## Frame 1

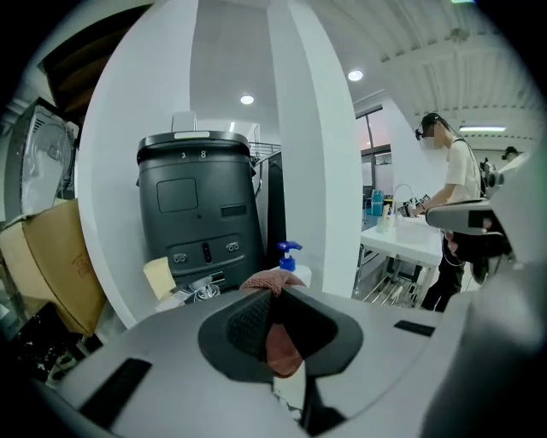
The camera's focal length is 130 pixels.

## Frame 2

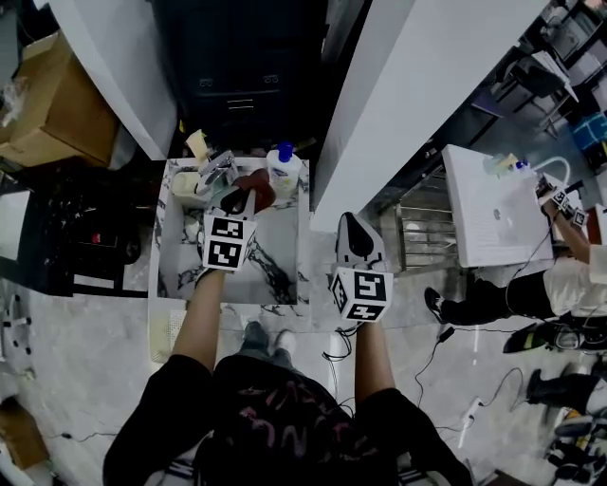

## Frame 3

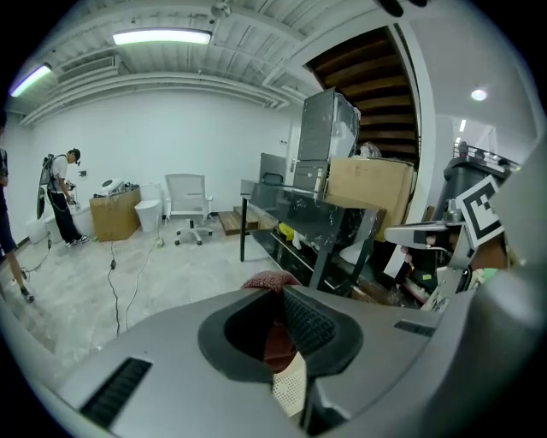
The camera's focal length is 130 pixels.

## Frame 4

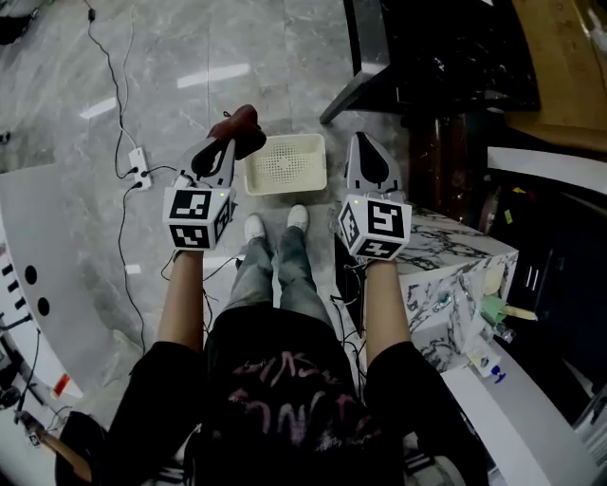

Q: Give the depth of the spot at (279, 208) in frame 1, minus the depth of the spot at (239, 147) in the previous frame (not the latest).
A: -1.70 m
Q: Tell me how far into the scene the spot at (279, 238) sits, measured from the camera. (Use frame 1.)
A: About 0.77 m
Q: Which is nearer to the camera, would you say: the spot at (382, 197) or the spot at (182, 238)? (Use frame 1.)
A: The spot at (182, 238)
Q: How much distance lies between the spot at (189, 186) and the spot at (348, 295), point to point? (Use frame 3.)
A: About 1.84 m
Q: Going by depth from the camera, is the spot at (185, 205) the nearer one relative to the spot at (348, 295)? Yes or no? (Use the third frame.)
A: No
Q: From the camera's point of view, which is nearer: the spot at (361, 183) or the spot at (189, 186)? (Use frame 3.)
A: The spot at (361, 183)
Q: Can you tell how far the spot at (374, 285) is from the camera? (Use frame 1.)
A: About 0.99 m
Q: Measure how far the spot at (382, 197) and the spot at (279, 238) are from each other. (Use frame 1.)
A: About 4.31 m
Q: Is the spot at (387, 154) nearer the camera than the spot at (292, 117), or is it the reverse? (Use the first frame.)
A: The spot at (292, 117)
